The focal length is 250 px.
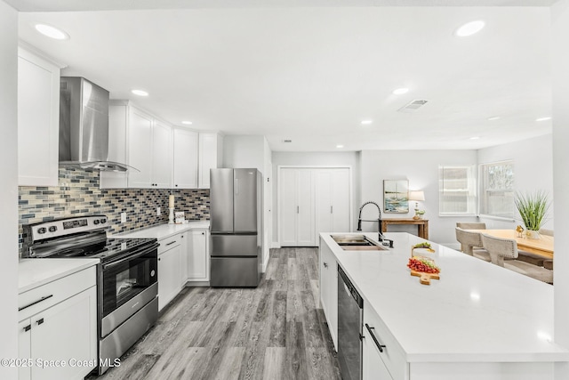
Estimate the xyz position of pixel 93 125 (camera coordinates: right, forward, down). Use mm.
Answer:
(-1716, 2254, -576)

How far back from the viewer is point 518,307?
1.15 metres

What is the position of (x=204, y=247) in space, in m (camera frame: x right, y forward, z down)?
(-1.20, 3.74, 0.86)

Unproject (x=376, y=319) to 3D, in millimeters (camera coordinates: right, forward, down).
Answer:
(423, 1151, 597)

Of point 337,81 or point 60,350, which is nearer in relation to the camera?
point 60,350

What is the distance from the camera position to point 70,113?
6.97 ft

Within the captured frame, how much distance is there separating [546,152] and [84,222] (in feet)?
22.2

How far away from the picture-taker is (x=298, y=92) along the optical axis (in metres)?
2.47

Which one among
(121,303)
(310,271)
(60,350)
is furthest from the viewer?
(310,271)

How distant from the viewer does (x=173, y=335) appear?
8.14 ft

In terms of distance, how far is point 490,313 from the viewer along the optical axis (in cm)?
109

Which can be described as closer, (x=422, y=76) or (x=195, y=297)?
(x=422, y=76)

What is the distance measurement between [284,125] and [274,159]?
101 inches

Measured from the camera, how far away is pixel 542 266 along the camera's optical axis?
3584 mm

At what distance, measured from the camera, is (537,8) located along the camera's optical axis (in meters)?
1.36

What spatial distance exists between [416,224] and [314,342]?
457 centimetres

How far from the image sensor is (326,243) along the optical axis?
2553mm

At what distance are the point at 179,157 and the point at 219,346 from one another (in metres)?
2.68

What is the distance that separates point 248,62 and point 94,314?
221cm

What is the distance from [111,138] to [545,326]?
11.5ft

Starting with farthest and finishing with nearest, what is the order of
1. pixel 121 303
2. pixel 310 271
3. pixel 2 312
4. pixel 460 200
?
pixel 460 200
pixel 310 271
pixel 121 303
pixel 2 312

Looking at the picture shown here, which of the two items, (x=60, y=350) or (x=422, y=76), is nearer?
(x=60, y=350)

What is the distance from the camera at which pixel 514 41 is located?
1635 mm
